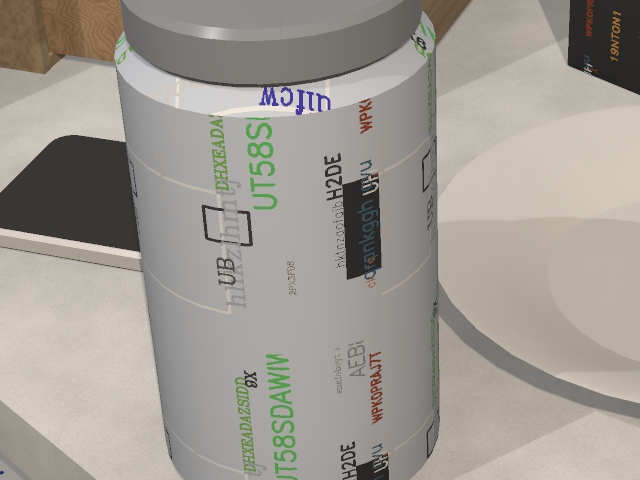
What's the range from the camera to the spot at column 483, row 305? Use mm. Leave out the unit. 491
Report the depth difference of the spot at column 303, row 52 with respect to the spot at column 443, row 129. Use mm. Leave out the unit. -263
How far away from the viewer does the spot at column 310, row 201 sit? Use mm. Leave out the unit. 377
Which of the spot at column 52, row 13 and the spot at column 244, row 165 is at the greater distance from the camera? spot at column 52, row 13
